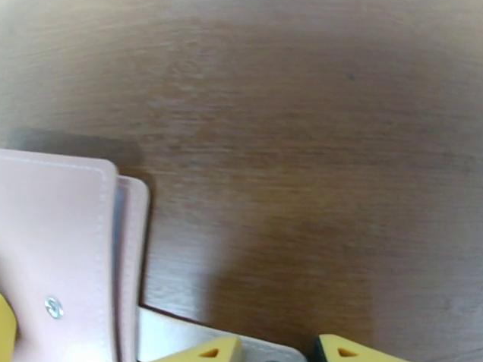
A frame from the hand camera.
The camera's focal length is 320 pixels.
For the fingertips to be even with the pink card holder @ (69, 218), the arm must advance 1.5 cm.
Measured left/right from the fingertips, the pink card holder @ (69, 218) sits 7.6 cm left.
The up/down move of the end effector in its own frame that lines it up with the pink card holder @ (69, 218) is 3.3 cm up.
